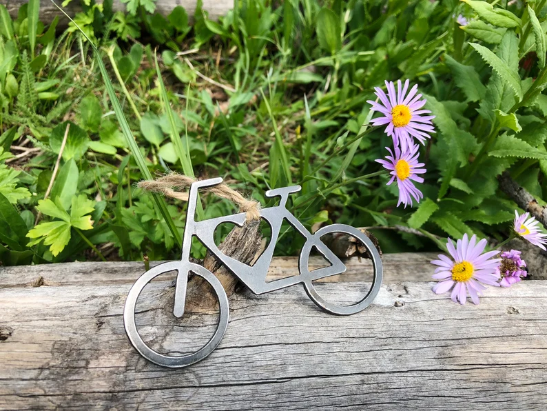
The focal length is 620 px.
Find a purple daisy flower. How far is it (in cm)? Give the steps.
Position in the image: (402, 114)
Edges: (386, 81), (423, 143)
Apparent size = √((423 - 386)² + (143 - 81)²) = 72 px
Physical size ≈ 3.1 cm
Distance from the camera = focal length × physical size / apparent size = 620 × 3.1 / 72 = 26.7 cm
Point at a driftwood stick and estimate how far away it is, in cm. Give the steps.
Position in the image: (233, 249)
Edges: (189, 311), (258, 222)
Apparent size = √((258 - 189)² + (311 - 222)²) = 113 px
Physical size ≈ 4.7 cm
Distance from the camera = focal length × physical size / apparent size = 620 × 4.7 / 113 = 25.8 cm
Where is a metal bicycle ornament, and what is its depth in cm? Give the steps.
Position in the image: (245, 270)
Edges: (125, 305), (367, 237)
Apparent size = √((367 - 125)² + (305 - 237)²) = 251 px
Physical size ≈ 10.2 cm
Distance from the camera = focal length × physical size / apparent size = 620 × 10.2 / 251 = 25.2 cm
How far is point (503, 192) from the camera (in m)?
0.348
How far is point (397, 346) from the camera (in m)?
0.253
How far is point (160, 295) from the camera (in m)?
0.256
